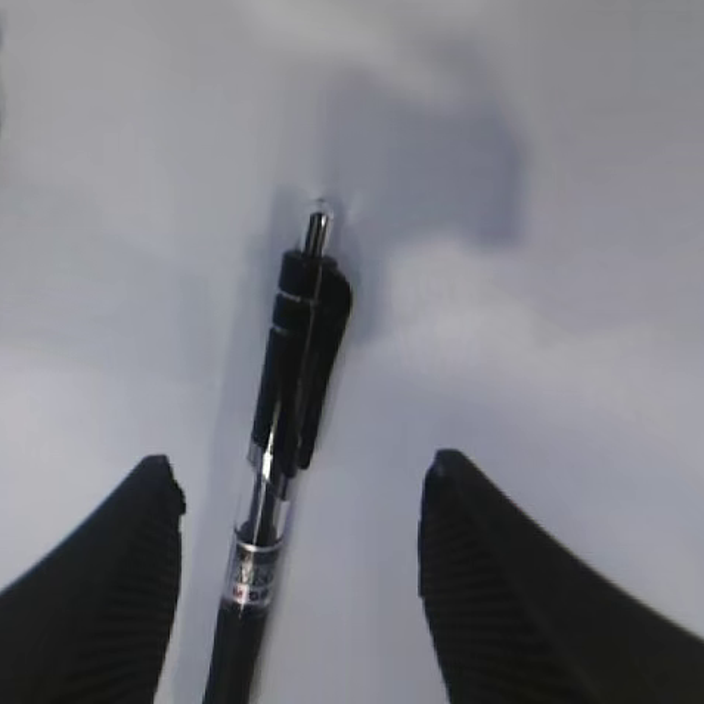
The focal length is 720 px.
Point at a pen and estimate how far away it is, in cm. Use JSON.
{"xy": [313, 301], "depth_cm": 14.8}
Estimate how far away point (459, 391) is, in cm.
16.1
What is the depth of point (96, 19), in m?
0.141
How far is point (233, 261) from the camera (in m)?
0.154
